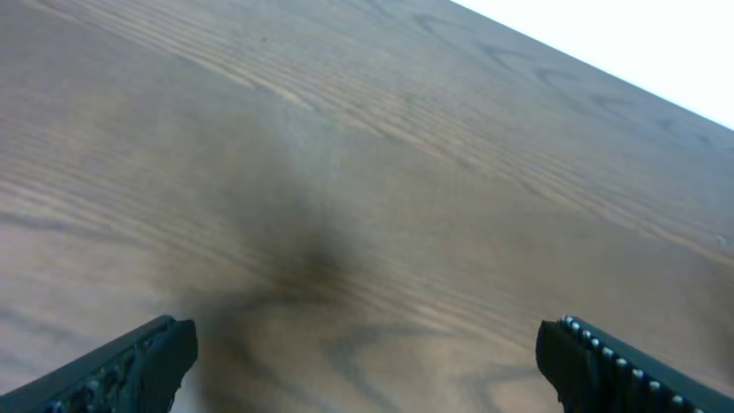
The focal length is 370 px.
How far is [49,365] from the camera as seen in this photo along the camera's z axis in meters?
0.206

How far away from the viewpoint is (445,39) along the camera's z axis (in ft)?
1.681

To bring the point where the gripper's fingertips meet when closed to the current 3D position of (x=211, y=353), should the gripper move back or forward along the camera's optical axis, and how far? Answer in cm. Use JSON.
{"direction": "forward", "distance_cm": 13.9}

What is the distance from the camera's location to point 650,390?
64 millimetres

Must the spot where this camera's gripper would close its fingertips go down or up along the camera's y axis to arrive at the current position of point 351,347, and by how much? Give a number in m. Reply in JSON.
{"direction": "down", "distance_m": 0.066}

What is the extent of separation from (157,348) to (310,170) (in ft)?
0.842

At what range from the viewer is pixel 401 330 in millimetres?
283

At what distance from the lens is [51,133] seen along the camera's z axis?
10.69 inches

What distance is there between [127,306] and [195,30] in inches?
10.97

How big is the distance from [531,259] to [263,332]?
257 millimetres

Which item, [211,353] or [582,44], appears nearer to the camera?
[211,353]

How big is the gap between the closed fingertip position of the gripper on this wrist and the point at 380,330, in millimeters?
192

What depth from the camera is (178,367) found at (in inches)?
3.58

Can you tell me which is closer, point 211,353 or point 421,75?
point 211,353

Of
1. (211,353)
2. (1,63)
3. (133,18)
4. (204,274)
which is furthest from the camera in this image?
(133,18)

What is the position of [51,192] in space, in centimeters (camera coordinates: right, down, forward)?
(-21.8, -1.0, 25.1)

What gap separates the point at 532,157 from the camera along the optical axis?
0.445 metres

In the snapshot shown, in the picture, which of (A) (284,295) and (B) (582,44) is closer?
(A) (284,295)

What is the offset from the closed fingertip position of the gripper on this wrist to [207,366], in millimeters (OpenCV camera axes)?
(-101, 65, 135)

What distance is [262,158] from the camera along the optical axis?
12.58 inches

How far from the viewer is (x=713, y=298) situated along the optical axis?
424 mm

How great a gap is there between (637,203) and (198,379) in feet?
1.698

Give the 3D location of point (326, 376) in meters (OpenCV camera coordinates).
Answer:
(-0.030, 0.114, 0.250)

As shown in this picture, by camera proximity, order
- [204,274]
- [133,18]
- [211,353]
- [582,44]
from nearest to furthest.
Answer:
[211,353] → [204,274] → [133,18] → [582,44]

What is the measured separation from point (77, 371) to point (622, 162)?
0.601 metres

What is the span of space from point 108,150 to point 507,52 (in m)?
0.522

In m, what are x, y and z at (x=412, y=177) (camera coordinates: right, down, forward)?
(0.041, -0.029, 0.365)
